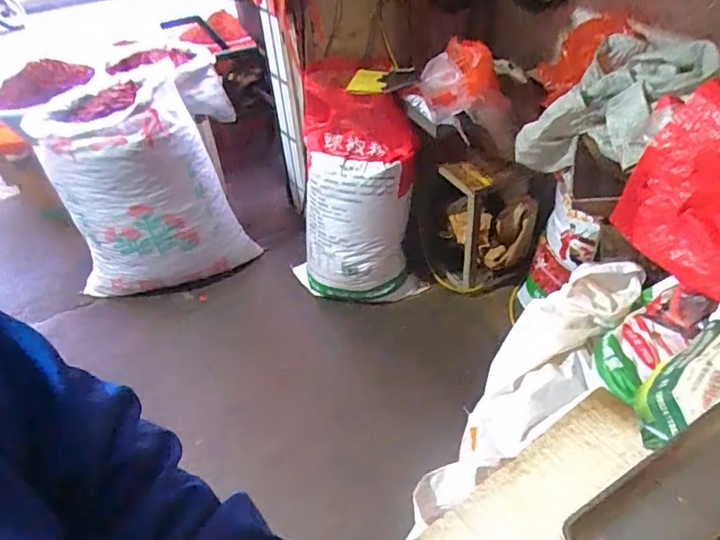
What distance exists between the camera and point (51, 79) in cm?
189.0

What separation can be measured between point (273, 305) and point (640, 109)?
1199 mm

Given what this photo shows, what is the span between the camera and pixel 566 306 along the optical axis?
1.037 m

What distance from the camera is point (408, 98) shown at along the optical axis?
137.5 cm

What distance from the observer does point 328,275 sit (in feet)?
5.509

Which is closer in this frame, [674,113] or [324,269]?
[674,113]

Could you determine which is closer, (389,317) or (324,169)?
(324,169)

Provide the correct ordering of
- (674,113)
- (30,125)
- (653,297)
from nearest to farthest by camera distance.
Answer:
(674,113) < (653,297) < (30,125)

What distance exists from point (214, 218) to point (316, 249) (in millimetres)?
361

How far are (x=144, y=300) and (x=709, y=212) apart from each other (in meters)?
1.651

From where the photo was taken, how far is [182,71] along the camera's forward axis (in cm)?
189.2

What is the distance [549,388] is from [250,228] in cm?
150.2

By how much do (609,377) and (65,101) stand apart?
1.728m

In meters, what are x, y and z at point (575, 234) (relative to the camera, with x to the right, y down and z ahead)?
(0.548, -0.091, 1.390)

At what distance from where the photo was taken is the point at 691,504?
47.6 cm

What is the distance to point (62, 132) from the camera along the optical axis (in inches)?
62.63

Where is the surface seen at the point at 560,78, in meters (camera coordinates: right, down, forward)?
(0.496, -0.473, 1.353)

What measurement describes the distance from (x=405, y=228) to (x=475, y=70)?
21.71 inches

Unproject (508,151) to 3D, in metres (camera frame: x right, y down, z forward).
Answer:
(0.386, -0.307, 1.426)

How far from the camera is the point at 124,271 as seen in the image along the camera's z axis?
71.03 inches

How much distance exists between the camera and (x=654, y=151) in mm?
920

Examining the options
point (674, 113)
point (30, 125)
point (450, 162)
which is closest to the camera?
point (674, 113)

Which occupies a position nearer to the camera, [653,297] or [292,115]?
[653,297]
